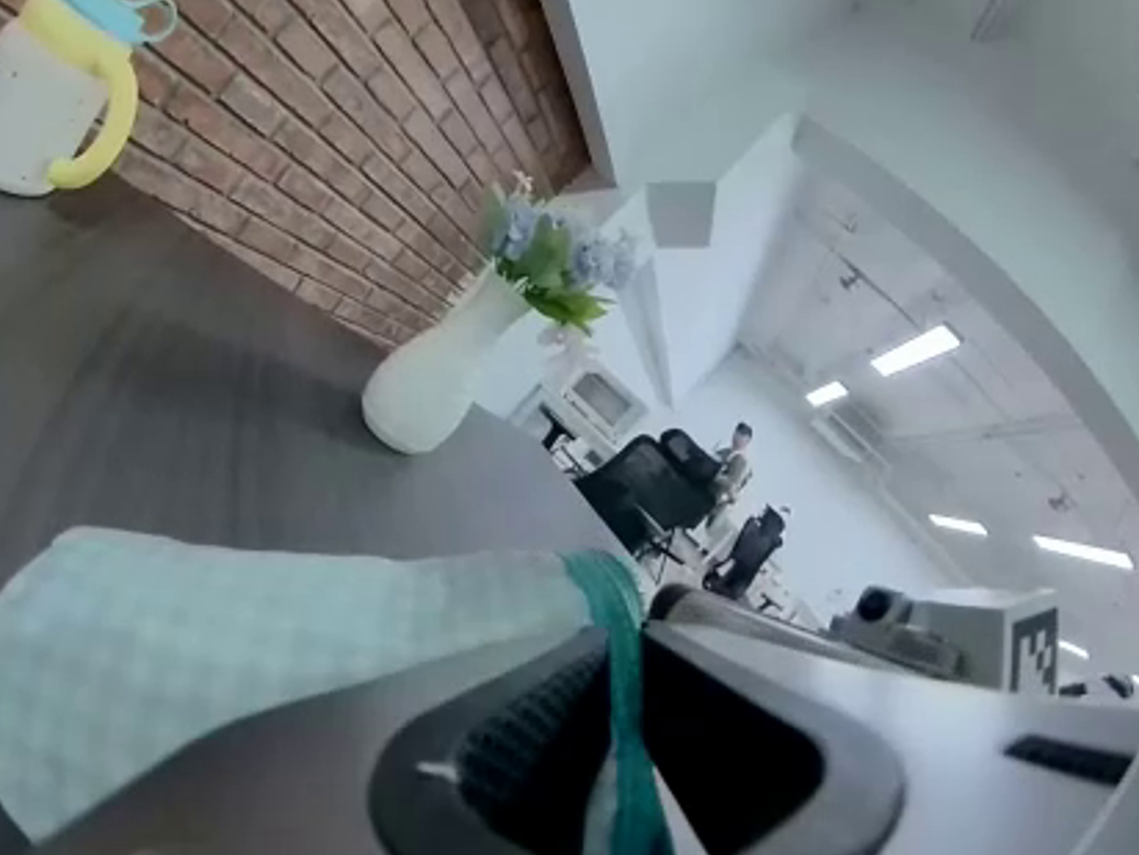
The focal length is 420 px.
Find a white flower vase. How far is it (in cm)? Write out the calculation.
Position in the image: (424, 391)
Edges: (419, 335), (474, 390)
Span in the image = sqrt((474 - 419)^2 + (390 - 335)^2) = 78 px
Real span: about 7.8 cm
Depth = focal length * real span / span in the image = 420 * 7.8 / 78 = 42.0 cm
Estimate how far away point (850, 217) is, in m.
2.685
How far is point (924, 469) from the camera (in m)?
4.652
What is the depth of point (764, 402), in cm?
507.1
